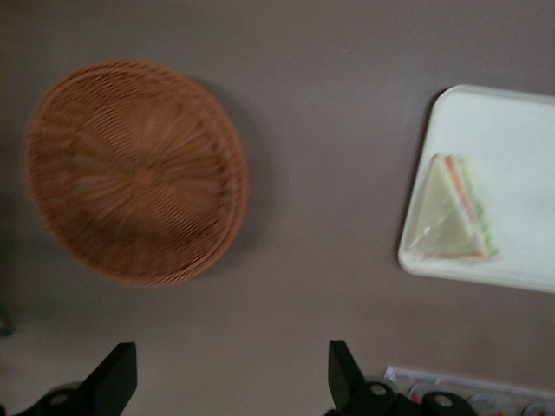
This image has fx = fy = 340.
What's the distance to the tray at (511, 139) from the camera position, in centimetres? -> 46.1
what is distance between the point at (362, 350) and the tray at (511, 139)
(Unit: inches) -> 15.0
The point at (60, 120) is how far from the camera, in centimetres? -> 43.7
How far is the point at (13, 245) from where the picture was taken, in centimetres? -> 51.6
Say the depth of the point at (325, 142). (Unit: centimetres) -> 46.9
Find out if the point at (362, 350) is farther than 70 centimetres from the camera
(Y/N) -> N
